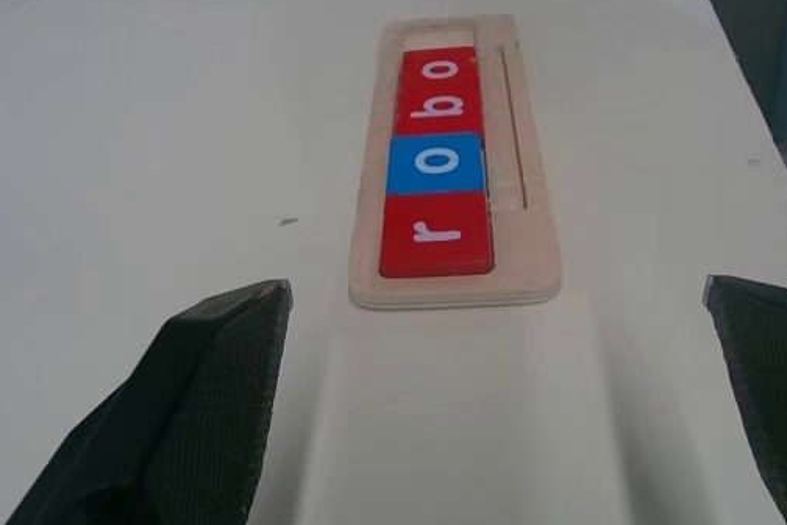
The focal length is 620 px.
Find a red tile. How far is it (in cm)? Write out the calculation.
Location: (436, 235)
Endpoints: (383, 237), (489, 232)
Span in pixels = sqrt((489 - 383)^2 + (237 - 232)^2) = 106 px
True span: about 3.0 cm
Distance from the camera = focal length * true span / span in pixels = 620 * 3.0 / 106 = 17.5 cm
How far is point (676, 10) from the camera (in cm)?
28.0
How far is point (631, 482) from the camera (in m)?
0.131
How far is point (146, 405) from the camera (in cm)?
6.4
